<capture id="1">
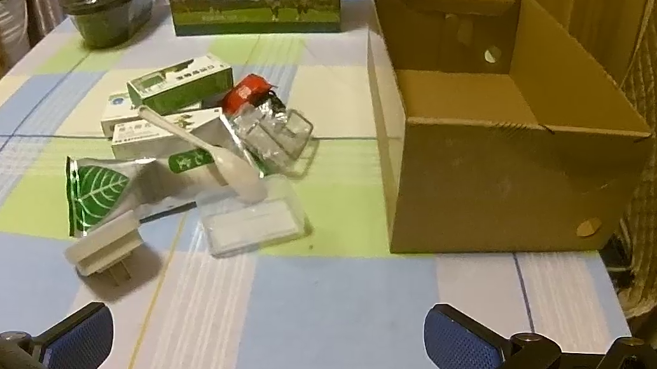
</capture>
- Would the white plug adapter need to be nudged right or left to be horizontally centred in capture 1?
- right
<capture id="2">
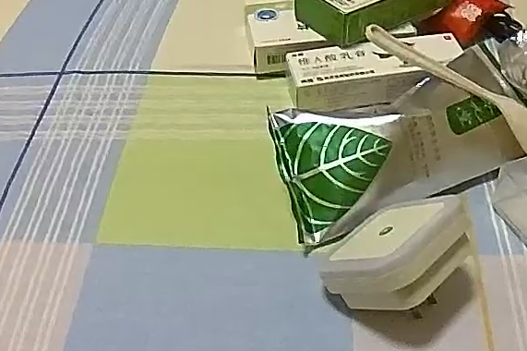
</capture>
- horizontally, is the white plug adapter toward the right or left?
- right
